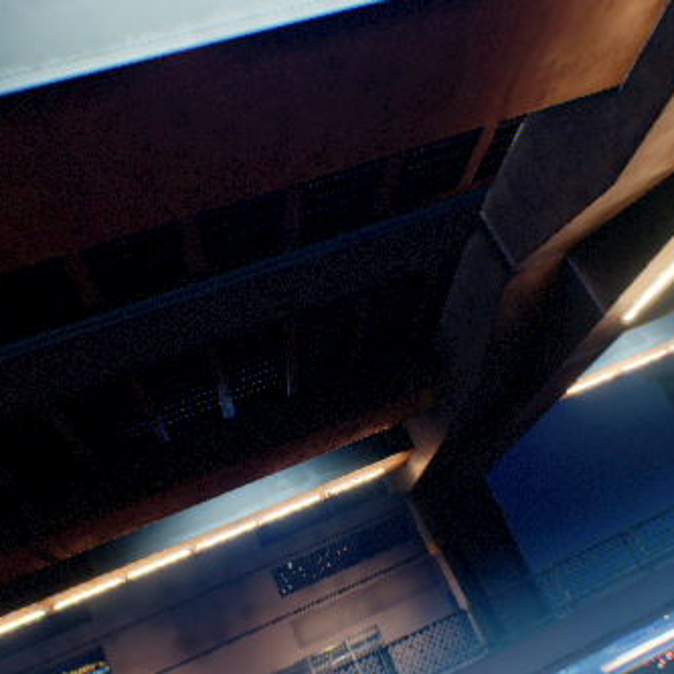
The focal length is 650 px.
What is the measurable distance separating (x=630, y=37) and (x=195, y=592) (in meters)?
32.8

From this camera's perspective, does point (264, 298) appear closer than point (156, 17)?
No

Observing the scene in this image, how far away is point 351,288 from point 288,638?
25.6 meters

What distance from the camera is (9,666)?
3128 cm

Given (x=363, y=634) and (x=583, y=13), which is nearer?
(x=583, y=13)

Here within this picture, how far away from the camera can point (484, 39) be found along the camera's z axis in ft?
25.6

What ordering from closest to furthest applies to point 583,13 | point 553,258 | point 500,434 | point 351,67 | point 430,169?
point 351,67, point 583,13, point 430,169, point 553,258, point 500,434

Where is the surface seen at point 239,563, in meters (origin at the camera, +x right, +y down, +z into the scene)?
(-5.50, 12.84, 34.80)

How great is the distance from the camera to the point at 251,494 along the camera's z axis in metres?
20.9

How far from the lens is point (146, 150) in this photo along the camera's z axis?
6966 millimetres

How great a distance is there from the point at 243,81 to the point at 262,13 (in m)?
0.59

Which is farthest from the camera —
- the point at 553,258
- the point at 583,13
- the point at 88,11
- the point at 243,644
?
the point at 243,644

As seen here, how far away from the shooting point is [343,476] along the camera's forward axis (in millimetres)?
21493

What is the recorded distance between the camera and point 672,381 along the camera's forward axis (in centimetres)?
3019

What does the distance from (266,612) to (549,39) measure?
105 feet

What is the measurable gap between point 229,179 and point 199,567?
3119 cm

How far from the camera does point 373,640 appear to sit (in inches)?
1317

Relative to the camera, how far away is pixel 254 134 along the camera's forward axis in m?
7.42

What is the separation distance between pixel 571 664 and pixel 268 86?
1064 cm

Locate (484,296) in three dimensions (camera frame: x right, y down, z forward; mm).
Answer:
(3240, -771, 14586)

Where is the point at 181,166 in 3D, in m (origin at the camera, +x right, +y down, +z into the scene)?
(-1.66, -1.72, 7.34)

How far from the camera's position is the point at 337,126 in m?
7.88
